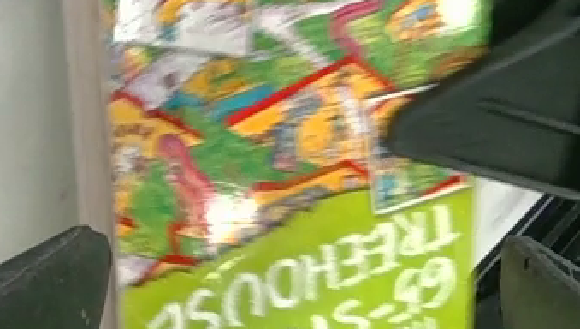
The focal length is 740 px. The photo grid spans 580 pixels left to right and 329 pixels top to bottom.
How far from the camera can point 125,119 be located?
188 mm

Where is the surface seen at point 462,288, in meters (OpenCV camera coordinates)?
(0.061, 0.043, 0.256)

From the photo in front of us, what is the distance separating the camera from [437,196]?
0.244 metres

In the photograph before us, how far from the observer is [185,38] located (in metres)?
0.192

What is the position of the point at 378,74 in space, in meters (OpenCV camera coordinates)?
(0.027, -0.027, 0.224)

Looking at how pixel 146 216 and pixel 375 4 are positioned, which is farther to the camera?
pixel 375 4

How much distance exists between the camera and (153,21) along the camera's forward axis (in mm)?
187

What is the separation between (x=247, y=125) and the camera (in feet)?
0.677

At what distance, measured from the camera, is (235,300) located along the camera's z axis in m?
0.214

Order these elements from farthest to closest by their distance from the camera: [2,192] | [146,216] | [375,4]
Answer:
[2,192] → [375,4] → [146,216]

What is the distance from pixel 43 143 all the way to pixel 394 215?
129 mm

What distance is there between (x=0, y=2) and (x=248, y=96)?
10.4 centimetres

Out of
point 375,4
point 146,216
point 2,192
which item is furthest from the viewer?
point 2,192

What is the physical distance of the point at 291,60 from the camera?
0.208 metres

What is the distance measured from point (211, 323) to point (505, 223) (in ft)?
0.928

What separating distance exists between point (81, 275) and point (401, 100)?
0.125 metres

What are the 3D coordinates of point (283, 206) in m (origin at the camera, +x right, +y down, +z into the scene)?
(-0.002, 0.012, 0.216)

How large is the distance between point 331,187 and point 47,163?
113mm

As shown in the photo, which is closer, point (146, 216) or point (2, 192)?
point (146, 216)

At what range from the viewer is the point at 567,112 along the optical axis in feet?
0.826

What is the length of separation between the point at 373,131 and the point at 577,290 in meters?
0.126

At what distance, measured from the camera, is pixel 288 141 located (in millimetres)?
213
